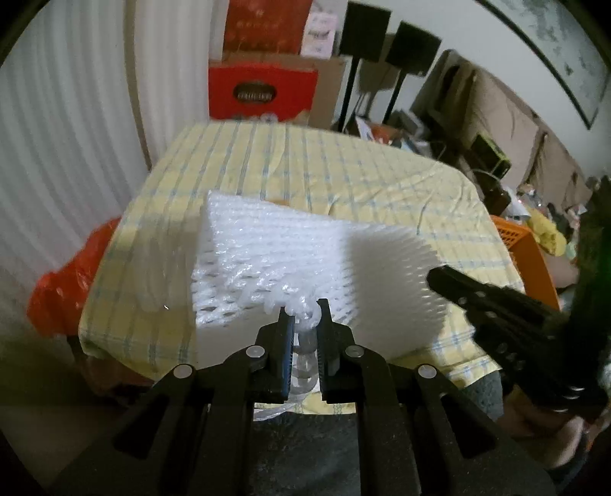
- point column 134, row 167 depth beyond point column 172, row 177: 0.049 metres
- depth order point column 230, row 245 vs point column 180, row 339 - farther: Point column 180, row 339
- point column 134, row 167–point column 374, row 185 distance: 0.397 metres
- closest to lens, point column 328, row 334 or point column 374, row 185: Point column 328, row 334
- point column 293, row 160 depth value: 0.319 metres
